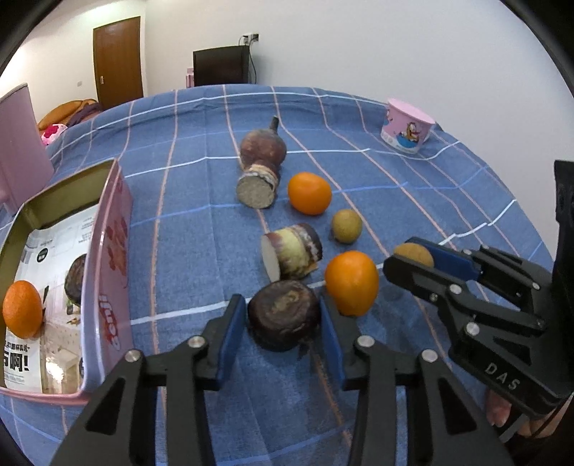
camera distance: the pink tin at column 108, row 258 less than the mug at column 407, row 125? Return a boolean.
true
Depth of the spot at column 160, row 336 from the viewer?
approx. 10.7 centimeters
Compute the depth of the spot at column 465, row 274 in camera coordinates.
approx. 10.6 centimeters
From where this photo was taken, how far away is the worktop at column 179, row 229?
approx. 16.1 centimeters
Which of the spot at column 317, row 152 and the dark round fruit at column 283, row 314 is at the greater distance from the camera?
the spot at column 317, row 152
How far does the worktop at column 179, row 229 sit from the dark round fruit at column 283, row 314?
approx. 11.0 centimeters
